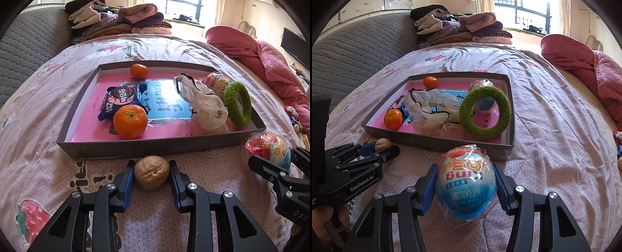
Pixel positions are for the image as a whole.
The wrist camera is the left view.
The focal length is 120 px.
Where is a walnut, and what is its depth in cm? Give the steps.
Position in the image: (151, 172)
Edges: (134, 172), (169, 172)
Size in pixels = 169 - 134 = 35 px
Physical size ~ 3.1 cm
Distance = focal length * physical size / size in pixels = 120 * 3.1 / 35 = 10.6 cm
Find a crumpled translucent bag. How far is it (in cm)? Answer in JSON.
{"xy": [203, 106], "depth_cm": 11.2}
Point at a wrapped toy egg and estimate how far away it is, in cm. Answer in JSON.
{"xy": [215, 82], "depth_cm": 17.5}
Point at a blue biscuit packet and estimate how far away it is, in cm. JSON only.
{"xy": [120, 101], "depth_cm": 15.4}
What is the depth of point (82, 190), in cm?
10.1
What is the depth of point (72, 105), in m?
0.14
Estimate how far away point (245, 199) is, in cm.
9.4
